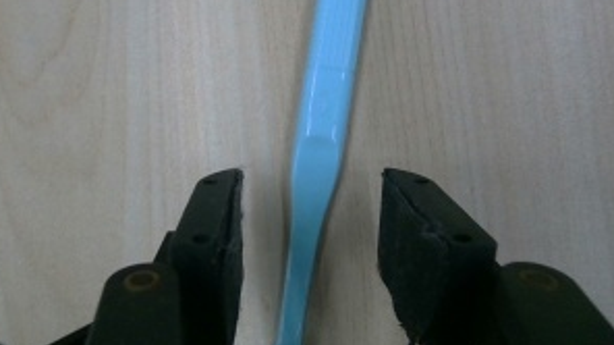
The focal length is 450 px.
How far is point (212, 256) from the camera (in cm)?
7.2
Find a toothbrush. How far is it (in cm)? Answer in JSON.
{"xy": [326, 98], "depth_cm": 11.9}
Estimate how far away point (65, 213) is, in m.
0.13
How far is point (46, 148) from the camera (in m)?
0.13
